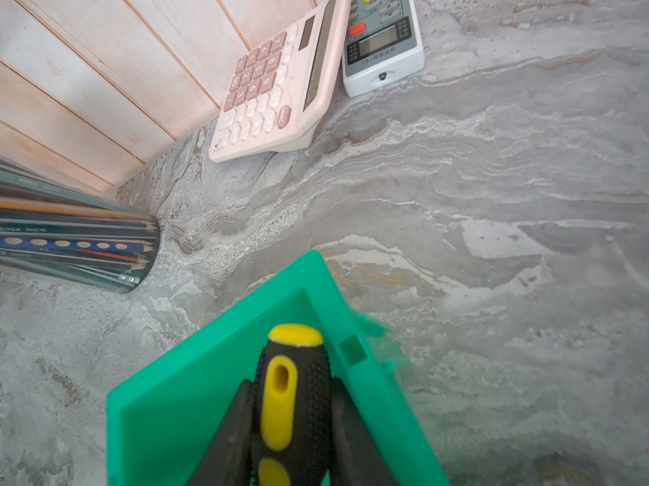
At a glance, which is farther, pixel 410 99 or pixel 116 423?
pixel 410 99

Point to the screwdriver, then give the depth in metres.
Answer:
(293, 395), 0.076 metres

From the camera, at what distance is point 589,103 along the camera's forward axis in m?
0.156

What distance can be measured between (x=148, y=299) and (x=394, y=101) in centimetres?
27.3

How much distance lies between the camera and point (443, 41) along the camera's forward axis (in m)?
0.204

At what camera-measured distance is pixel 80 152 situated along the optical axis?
13.00 inches

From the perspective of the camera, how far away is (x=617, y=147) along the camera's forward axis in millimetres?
145

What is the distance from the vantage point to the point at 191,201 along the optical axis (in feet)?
0.896

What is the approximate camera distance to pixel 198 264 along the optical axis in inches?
9.42

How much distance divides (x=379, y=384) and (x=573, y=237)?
0.393ft

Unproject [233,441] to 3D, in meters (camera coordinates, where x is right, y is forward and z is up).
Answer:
(-0.023, 0.064, -0.045)

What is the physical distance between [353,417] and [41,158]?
487 millimetres

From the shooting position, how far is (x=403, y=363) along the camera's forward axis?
0.149m

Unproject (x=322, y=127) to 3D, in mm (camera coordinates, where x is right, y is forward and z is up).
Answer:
(-3, 226, 90)

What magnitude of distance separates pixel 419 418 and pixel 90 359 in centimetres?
31.7

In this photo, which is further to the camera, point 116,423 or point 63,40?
point 63,40

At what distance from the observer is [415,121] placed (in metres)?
0.193

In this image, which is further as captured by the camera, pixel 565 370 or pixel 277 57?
pixel 277 57

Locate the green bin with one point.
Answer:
(171, 400)
